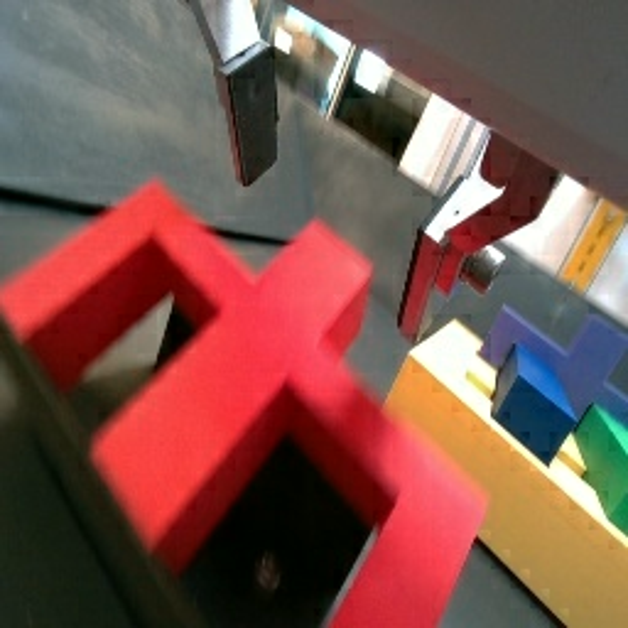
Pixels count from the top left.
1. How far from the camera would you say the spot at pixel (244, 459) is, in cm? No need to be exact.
12 centimetres.
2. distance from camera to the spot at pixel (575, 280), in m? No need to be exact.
0.52 metres.
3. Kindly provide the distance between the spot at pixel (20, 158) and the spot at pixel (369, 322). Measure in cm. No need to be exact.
36 centimetres.
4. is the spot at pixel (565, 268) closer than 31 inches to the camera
Yes.
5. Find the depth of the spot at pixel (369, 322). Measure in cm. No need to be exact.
48 centimetres.
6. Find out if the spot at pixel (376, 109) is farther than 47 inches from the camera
Yes.
